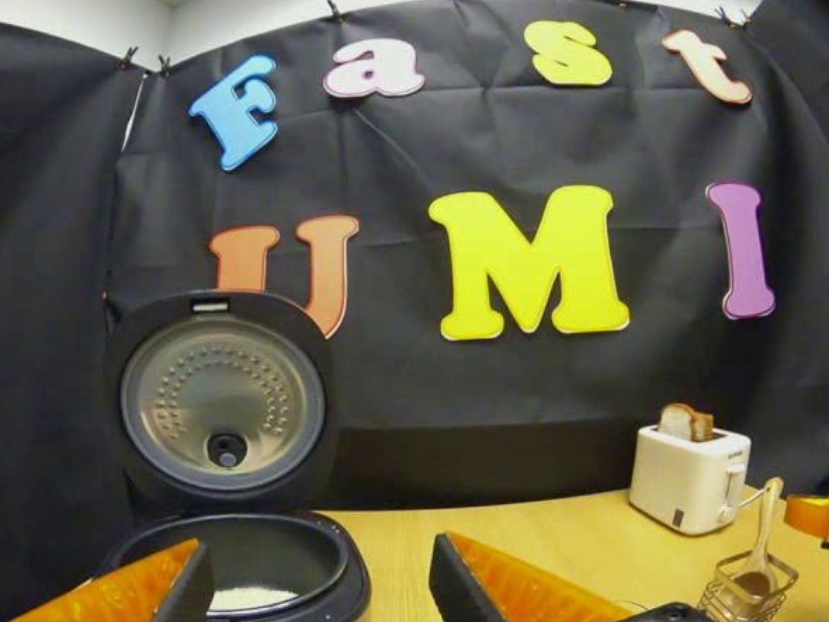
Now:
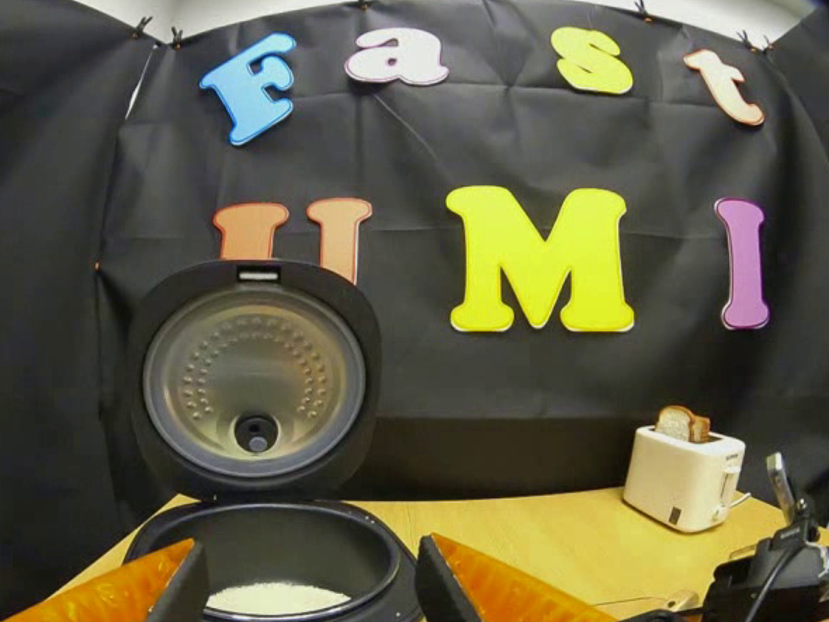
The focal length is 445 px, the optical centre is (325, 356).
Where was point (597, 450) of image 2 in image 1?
[601, 451]
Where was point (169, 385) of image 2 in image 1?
[144, 408]
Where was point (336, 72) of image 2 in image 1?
[316, 90]
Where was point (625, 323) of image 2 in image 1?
[620, 321]
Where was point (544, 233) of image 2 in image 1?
[529, 235]
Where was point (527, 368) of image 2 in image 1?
[521, 373]
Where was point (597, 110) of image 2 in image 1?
[577, 103]
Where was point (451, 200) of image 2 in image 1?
[434, 209]
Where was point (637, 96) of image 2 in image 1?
[617, 85]
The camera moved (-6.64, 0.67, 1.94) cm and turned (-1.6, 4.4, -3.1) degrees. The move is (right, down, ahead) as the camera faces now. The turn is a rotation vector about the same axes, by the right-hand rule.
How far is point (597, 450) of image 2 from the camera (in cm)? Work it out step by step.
In image 1: (601, 451)
Lens distortion: too large to triangulate
Depth ≈ 65.2 cm
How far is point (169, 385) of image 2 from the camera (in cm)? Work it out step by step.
In image 1: (144, 408)
Lens distortion: too large to triangulate
Depth ≈ 34.9 cm
